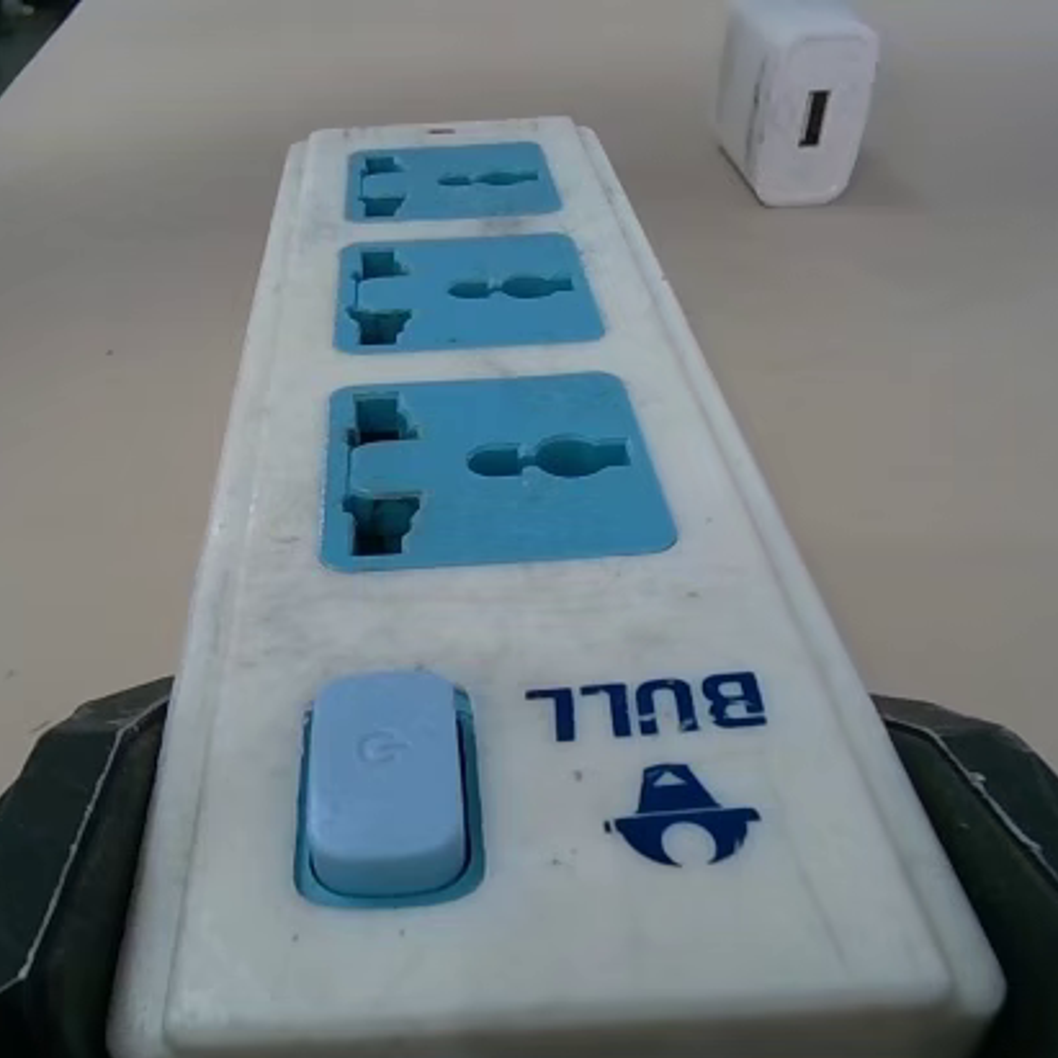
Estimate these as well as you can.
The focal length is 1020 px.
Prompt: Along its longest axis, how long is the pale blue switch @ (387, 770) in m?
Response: Estimated 0.016 meters.

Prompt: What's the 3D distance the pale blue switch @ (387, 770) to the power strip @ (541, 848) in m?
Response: That's roughly 0.012 meters.

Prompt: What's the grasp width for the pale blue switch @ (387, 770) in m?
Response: roughly 0.010 meters

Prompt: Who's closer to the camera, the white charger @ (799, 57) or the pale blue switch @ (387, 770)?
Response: The pale blue switch, I think.

